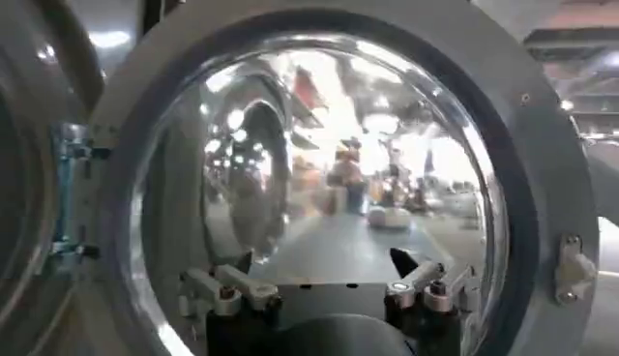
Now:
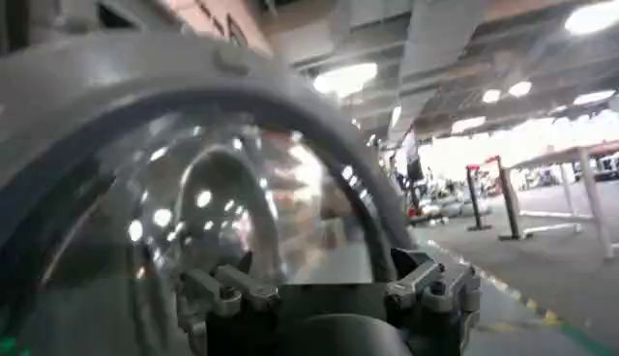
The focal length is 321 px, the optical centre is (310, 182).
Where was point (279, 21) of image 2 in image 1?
out of view
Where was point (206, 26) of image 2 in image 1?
out of view
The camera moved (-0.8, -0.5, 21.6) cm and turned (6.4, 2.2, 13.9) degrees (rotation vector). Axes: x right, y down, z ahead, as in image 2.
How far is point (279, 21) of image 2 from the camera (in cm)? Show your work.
Match in image 1: out of view, so can't triangulate
Depth by eye ≈ 477.3 cm
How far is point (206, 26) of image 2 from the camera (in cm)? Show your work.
Match in image 1: out of view, so can't triangulate
Depth by eye ≈ 277.4 cm
